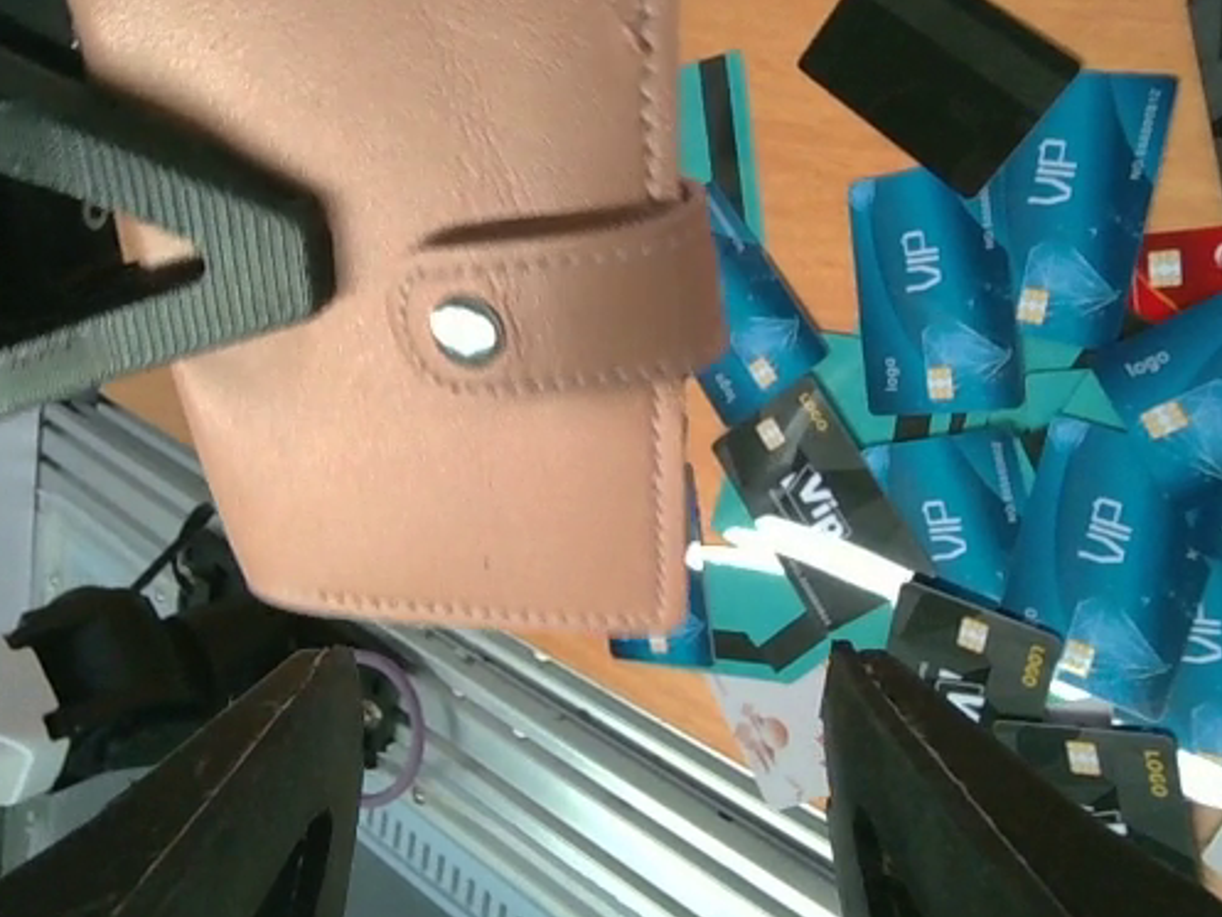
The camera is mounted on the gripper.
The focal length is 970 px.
[request] Which half of a non-mirrored copy of this photo contains the blue card at (940,338), right or left?
[reply] right
[request] If y coordinates were measured upward from the bottom edge of the photo, which of the black card at (950,74) or the blue card at (940,338) would have the smaller y?
[reply] the blue card
[request] If something struck the blue card at (940,338) on its right as seen in the photo, would the blue card at (940,338) move toward the middle or the edge of the frame?
[reply] the middle
[request] Which has less clearance from the photo's top edge, the blue card at (940,338) or the black card at (950,74)?
[reply] the black card
